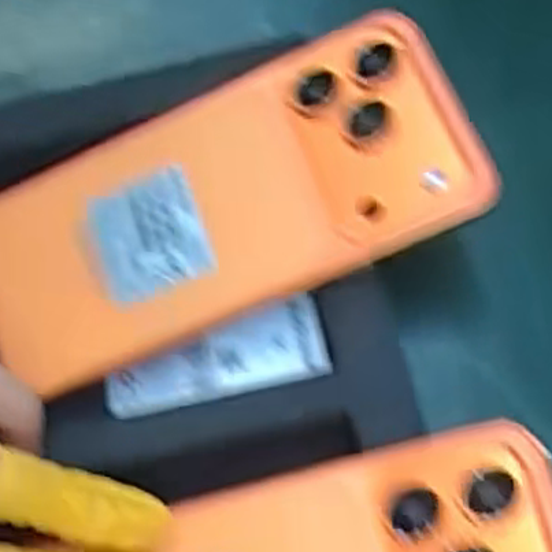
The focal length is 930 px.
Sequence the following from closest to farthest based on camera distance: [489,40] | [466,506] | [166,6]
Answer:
[466,506]
[166,6]
[489,40]

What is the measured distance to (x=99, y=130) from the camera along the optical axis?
12.29 inches

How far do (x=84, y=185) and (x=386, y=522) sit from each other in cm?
14.4

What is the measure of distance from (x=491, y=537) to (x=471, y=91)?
0.346m

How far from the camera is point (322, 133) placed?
0.973 ft

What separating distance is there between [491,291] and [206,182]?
0.426 m

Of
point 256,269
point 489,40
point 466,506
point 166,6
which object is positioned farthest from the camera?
point 489,40

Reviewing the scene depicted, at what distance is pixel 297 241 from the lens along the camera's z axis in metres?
0.289

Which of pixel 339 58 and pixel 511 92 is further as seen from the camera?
pixel 511 92

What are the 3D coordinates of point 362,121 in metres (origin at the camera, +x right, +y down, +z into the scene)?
(0.027, -0.048, 0.294)

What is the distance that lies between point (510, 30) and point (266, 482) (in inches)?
13.57

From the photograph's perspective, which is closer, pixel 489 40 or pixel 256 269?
pixel 256 269

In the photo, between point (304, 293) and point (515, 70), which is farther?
point (515, 70)

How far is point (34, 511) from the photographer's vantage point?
0.246 metres

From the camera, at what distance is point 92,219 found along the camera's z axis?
0.302 meters

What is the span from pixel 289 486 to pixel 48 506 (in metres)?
0.067

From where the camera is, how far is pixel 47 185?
30.7 cm

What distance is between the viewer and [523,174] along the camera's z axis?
0.610 m

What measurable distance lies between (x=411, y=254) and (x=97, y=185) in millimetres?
104

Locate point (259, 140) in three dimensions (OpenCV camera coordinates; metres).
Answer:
(-0.005, -0.043, 0.301)

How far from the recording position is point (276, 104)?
0.995ft

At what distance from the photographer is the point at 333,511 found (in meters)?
0.257

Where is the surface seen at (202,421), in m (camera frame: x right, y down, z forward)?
(-0.022, 0.044, 0.278)
